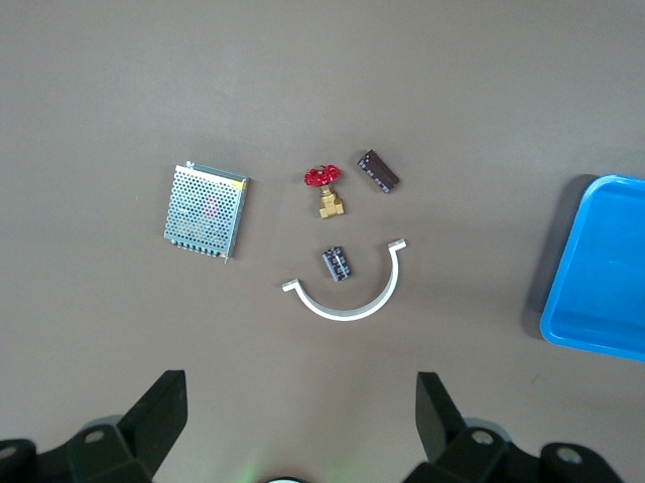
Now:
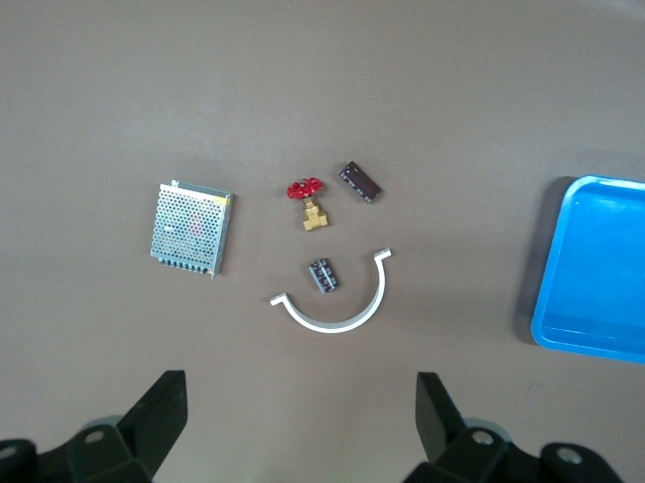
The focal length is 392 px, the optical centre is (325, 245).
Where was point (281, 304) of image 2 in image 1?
[293, 290]
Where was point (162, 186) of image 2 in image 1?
[178, 168]
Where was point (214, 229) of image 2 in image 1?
[229, 214]
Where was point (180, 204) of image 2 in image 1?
[196, 187]
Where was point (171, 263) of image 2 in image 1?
[184, 245]
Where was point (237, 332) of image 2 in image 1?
[247, 316]
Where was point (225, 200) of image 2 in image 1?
[241, 184]
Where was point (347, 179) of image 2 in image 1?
[365, 168]
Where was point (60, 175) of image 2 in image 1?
[73, 151]
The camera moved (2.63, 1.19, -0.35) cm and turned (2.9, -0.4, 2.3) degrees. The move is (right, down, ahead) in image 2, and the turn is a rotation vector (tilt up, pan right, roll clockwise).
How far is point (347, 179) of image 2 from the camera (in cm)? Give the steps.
In image 1: (365, 168)
Lens distortion: small
Corrected for the turn = (365, 168) rotated by (-2.9, 0.4, -2.3) degrees = (365, 187)
Parallax in x = 365 - 347 = 18 px
Pixels from centre = 365 - 325 = 40 px
Depth = (focal length * move right - pixels from centre * move ahead) / parallax = (392 * 2.63 - 40 * (-0.35)) / 18 = (1030.96 - (-14)) / 18 = 1044.96 / 18 = 58.1 cm
